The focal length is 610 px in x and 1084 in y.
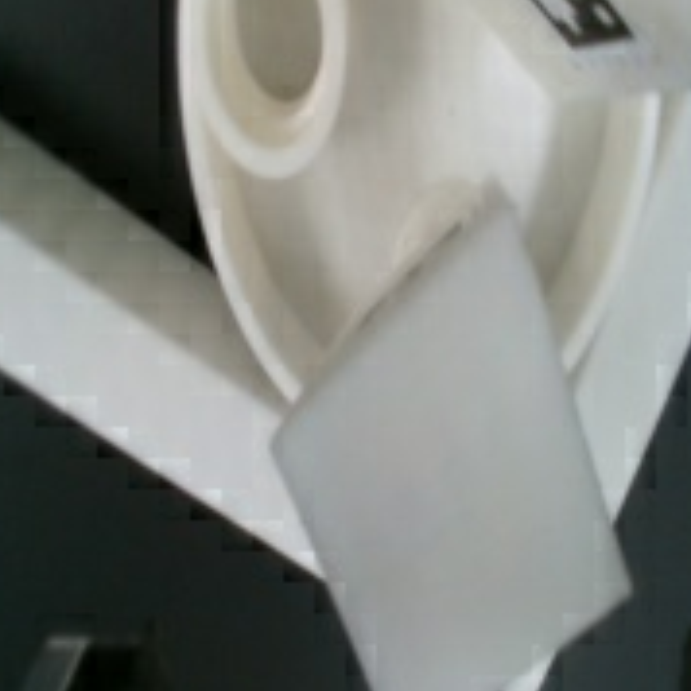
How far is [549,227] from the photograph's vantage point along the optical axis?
0.496ft

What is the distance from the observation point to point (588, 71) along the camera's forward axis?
0.106 m

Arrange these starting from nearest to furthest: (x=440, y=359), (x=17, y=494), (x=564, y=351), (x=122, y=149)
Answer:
(x=440, y=359)
(x=564, y=351)
(x=122, y=149)
(x=17, y=494)

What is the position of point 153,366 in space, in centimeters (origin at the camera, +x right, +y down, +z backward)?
(-4.4, 0.3, -14.5)

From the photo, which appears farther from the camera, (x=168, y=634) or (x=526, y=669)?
(x=168, y=634)

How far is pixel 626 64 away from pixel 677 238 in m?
0.053

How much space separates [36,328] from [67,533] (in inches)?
2.44

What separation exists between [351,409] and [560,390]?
26 millimetres

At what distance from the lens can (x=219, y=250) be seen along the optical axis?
140mm

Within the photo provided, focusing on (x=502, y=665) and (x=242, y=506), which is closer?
(x=502, y=665)

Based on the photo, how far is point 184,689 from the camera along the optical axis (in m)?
0.206

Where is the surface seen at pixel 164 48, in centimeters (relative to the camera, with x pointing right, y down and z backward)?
(-4.5, -4.2, -15.8)

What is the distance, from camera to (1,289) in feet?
0.464

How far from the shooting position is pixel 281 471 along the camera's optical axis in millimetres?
79

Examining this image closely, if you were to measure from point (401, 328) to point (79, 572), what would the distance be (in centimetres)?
15.6

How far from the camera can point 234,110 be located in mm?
138

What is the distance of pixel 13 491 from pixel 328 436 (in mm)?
149

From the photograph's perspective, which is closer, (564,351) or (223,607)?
(564,351)

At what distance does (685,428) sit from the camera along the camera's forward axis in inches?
7.02

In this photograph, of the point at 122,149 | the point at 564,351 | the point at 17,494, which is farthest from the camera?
the point at 17,494

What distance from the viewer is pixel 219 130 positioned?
0.437 ft

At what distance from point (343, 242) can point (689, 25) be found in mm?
96

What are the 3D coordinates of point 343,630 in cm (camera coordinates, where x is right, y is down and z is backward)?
(-0.1, 5.2, -19.9)
